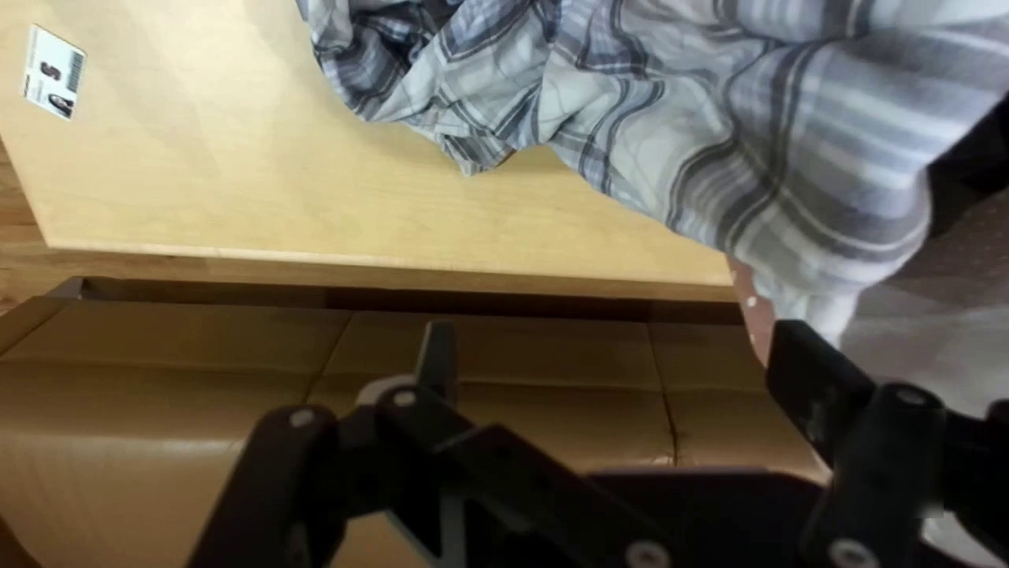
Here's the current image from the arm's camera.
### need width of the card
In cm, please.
5.9

